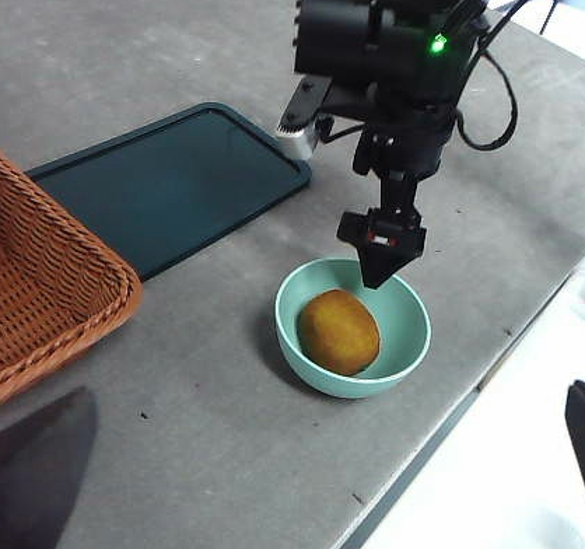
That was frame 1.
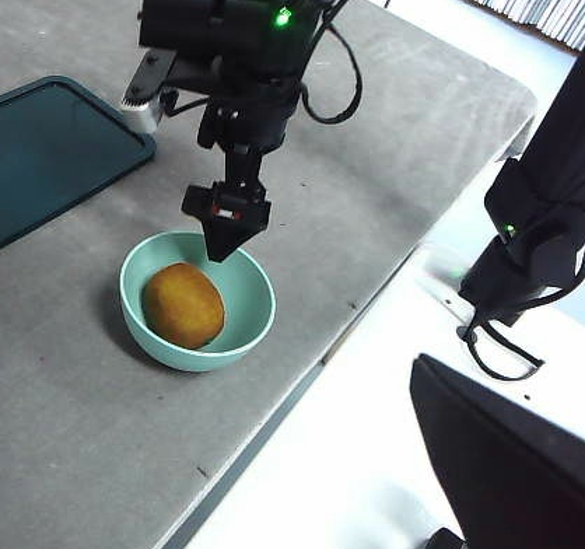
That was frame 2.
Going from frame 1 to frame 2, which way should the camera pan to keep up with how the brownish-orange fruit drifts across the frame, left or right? Left
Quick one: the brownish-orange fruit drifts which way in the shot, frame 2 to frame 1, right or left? Right
